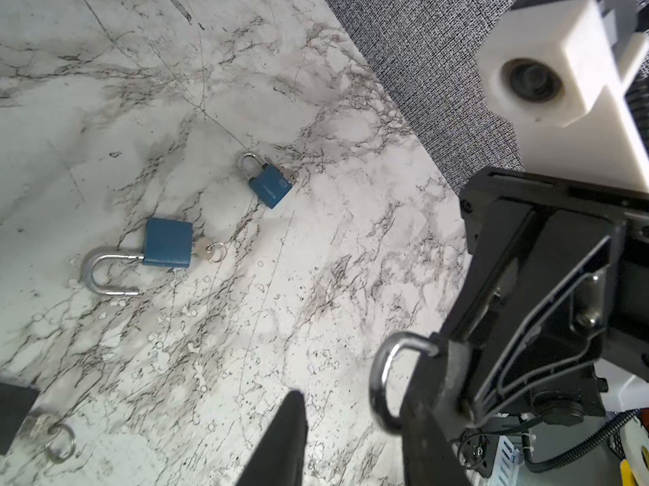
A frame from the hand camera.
If a cover slid in from the right edge of the image, would the marble be hidden after or before the blue padlock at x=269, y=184? Answer: After.
If I pad the canvas so the marble ends up centred, which side needs the extra padding, right or left? Answer: Left.
In the camera image, does the blue padlock fail to be on the gripper's left? Answer: No.
